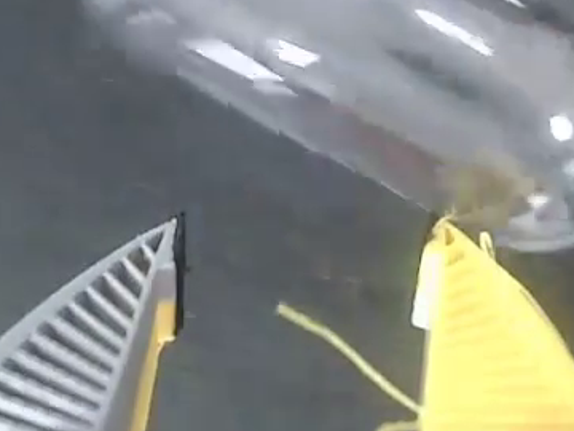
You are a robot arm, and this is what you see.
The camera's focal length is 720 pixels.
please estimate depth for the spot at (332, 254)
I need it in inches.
Roughly 6.5 in from the viewpoint.
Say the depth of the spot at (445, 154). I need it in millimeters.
About 147 mm.
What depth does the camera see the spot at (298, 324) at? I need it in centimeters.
It's roughly 17.4 cm from the lens.
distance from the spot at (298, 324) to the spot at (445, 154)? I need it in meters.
Around 0.055 m, point to point.
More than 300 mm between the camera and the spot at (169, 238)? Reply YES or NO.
NO
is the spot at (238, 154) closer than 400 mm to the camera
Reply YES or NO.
YES
